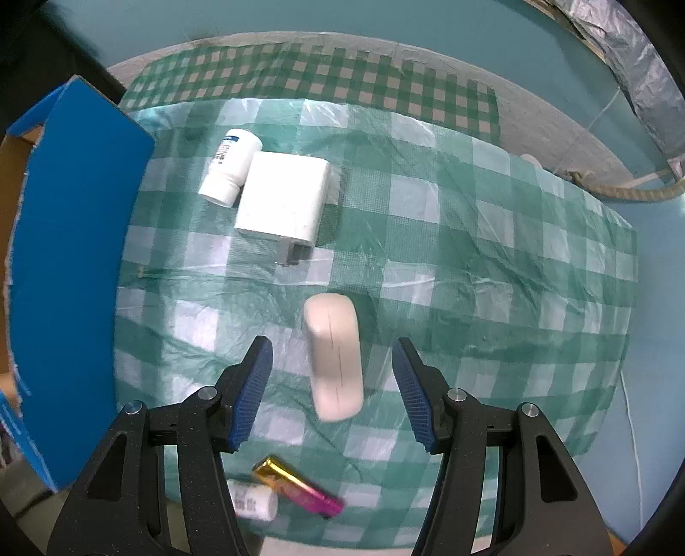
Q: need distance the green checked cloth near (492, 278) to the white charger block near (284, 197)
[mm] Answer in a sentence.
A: The Euclidean distance from the green checked cloth near (492, 278) to the white charger block near (284, 197) measures 148 mm.
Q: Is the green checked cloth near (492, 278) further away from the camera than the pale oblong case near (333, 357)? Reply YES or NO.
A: YES.
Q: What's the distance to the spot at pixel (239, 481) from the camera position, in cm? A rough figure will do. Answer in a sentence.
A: The camera is separated from the spot at pixel (239, 481) by 15 cm.
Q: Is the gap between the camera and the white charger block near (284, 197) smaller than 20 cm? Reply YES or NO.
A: YES.
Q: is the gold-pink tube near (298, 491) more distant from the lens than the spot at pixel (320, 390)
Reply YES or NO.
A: YES.
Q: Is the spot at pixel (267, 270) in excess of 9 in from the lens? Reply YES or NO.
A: NO.
